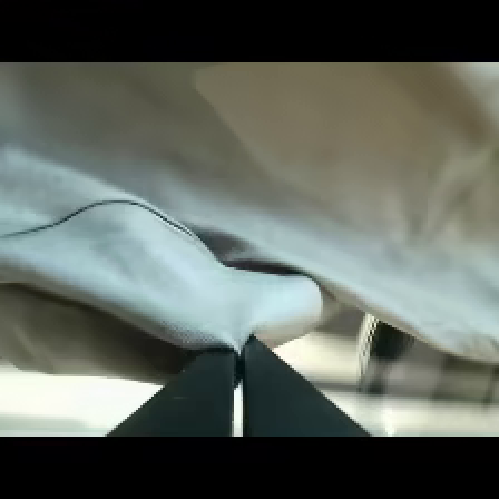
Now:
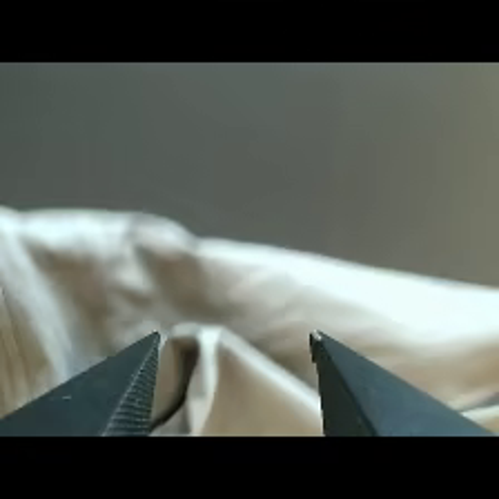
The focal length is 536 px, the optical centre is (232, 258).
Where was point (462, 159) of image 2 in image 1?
out of view
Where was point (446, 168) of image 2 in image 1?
out of view
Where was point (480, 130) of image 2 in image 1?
out of view
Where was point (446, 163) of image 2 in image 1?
out of view
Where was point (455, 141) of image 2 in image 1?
out of view
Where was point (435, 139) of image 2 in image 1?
out of view
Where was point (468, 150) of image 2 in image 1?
out of view
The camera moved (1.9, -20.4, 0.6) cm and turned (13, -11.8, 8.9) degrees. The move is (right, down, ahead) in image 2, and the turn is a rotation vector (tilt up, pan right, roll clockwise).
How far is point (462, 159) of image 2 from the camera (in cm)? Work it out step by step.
In image 1: out of view, so can't triangulate
Depth by eye ≈ 32.9 cm
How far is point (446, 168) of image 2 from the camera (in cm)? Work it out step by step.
In image 1: out of view, so can't triangulate
Depth by eye ≈ 32.7 cm
